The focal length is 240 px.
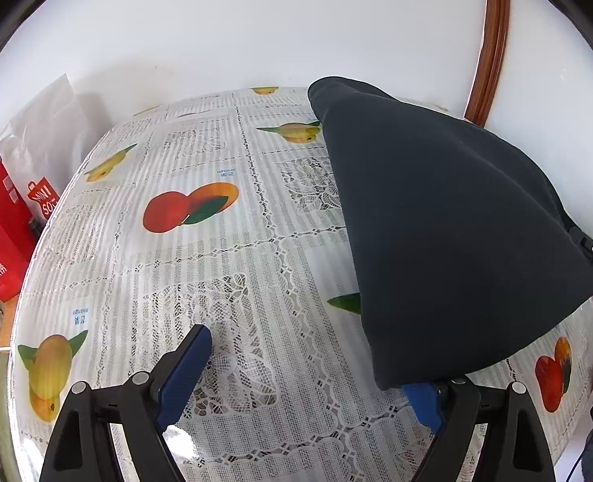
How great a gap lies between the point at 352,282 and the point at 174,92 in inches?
19.67

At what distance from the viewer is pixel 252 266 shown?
0.474 ft

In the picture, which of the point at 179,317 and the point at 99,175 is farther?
the point at 99,175

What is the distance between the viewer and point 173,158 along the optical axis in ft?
0.768

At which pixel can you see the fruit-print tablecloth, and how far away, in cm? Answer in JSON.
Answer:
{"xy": [222, 264], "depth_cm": 14.4}

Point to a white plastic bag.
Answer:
(44, 141)

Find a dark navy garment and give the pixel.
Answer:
[440, 233]

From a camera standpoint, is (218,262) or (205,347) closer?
(205,347)

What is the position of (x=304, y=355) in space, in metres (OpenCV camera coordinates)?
(0.004, 0.056, 0.109)

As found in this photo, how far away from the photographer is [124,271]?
137 millimetres

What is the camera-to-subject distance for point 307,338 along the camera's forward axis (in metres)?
0.116

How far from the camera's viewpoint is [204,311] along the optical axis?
4.85 inches

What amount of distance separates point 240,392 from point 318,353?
1.69 inches

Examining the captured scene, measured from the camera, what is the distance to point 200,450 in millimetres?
73

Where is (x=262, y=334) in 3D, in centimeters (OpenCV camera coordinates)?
(-1.8, 4.7, 11.6)

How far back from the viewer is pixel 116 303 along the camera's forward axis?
0.120 metres

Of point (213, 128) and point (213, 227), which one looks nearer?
point (213, 227)

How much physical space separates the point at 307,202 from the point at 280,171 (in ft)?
0.161

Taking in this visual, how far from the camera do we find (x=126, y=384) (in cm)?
5.6
